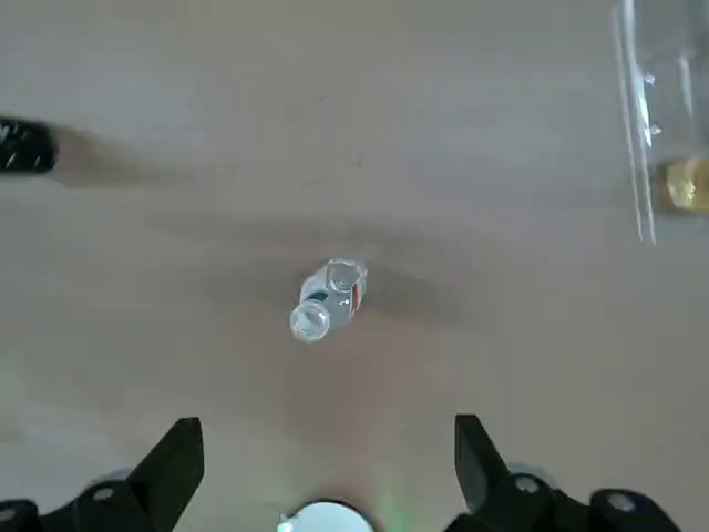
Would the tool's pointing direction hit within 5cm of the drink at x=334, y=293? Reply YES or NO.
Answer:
YES
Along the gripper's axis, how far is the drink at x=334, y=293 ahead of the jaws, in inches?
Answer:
Still 13.9in.
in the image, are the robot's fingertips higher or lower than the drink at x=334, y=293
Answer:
The robot's fingertips are lower in the image.
